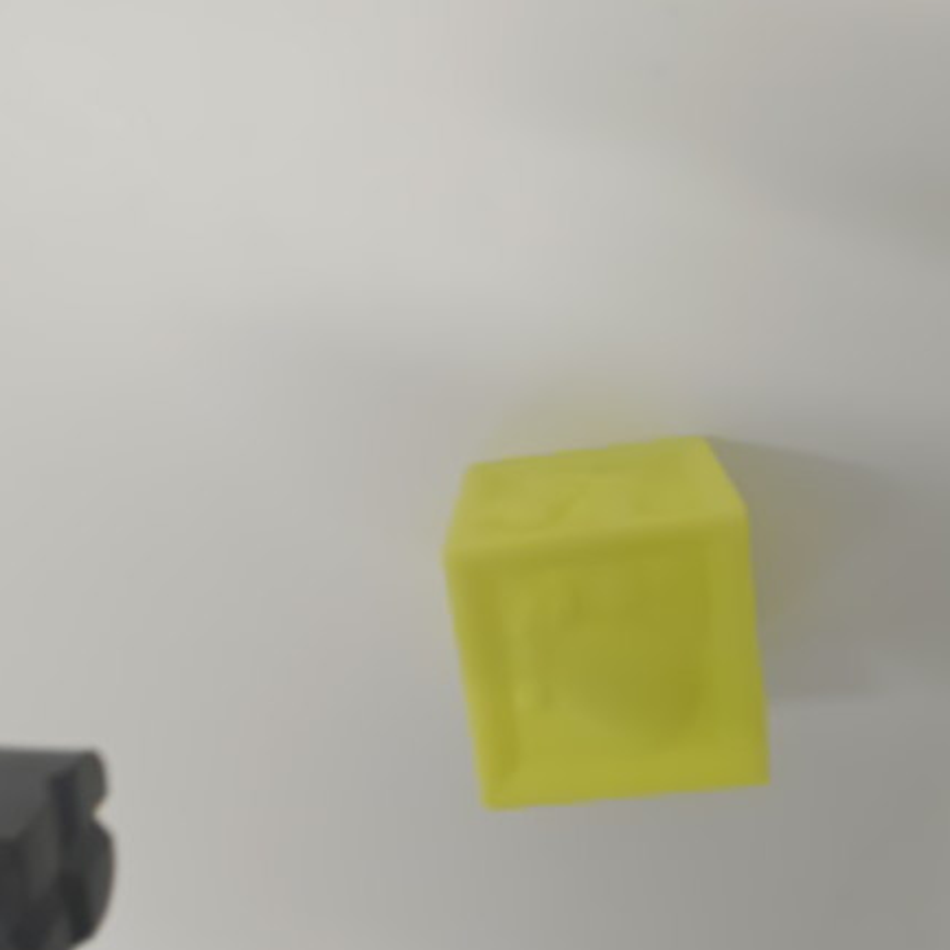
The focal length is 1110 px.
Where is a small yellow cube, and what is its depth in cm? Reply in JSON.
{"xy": [597, 567], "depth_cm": 19.7}
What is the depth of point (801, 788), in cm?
26.2
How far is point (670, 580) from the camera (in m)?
0.20
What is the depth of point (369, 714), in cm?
26.0
